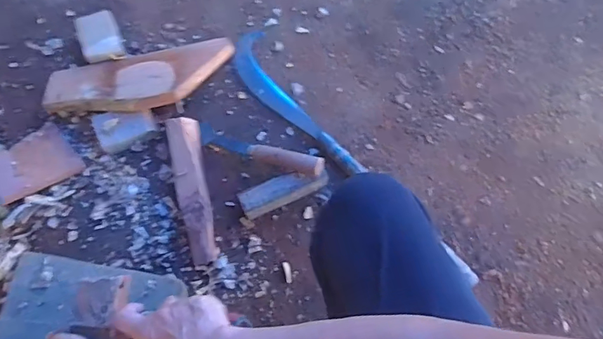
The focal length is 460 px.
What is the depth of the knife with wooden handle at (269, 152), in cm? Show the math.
Endpoints: (200, 133), (323, 169)
Actual size ~ 23.2 cm
Size in pixels = sqrt((323 - 200)**2 + (169 - 133)**2) = 128 px
Depth = focal length * actual size / size in pixels = 460 * 23.2 / 128 = 83.4 cm
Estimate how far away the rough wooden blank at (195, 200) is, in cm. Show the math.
Endpoints: (180, 117), (203, 264)
Actual size ~ 26.3 cm
Size in pixels = sqrt((203 - 180)**2 + (264 - 117)**2) = 149 px
Depth = focal length * actual size / size in pixels = 460 * 26.3 / 149 = 81.2 cm
